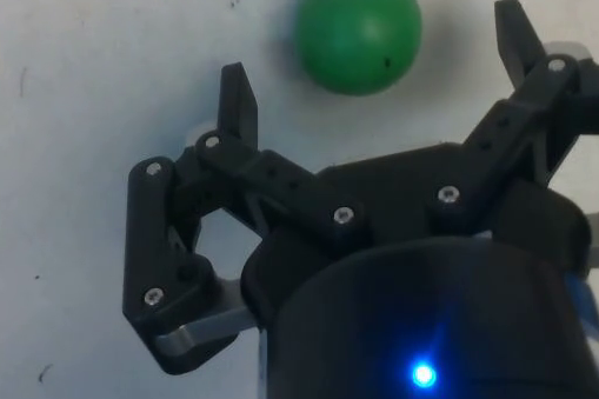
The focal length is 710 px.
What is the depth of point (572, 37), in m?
0.28
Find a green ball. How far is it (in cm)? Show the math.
Position in the image: (358, 27)
Endpoints: (295, 29), (420, 29)
Apparent size = 420 - 295 = 125 px
True size ≈ 4.0 cm
Distance from the camera = focal length · true size / apparent size = 710 · 4.0 / 125 = 22.7 cm
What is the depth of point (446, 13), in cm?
26.6
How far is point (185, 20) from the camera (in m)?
0.25
